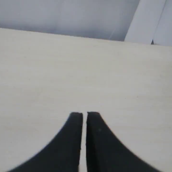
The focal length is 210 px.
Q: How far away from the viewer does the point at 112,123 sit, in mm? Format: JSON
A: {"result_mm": 398}
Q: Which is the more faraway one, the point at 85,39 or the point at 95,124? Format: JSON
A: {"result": "point at 85,39"}
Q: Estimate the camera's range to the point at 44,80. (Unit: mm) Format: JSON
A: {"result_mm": 470}
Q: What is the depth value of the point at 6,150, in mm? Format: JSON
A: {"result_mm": 308}
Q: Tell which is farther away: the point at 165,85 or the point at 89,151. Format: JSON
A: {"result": "point at 165,85"}
